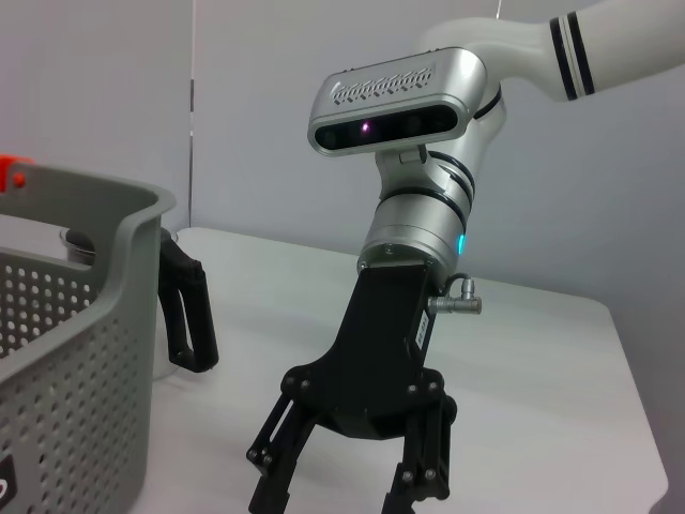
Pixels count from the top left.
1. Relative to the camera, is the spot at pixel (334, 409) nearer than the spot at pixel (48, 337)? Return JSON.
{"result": false}
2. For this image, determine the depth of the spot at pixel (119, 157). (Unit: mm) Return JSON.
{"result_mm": 741}
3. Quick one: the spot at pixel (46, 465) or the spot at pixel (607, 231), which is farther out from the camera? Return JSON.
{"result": "spot at pixel (607, 231)"}
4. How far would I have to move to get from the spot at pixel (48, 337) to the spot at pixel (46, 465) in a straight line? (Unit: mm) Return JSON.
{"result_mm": 62}
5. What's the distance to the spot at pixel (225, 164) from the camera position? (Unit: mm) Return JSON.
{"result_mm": 886}
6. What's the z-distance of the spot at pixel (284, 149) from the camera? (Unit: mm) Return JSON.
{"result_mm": 864}
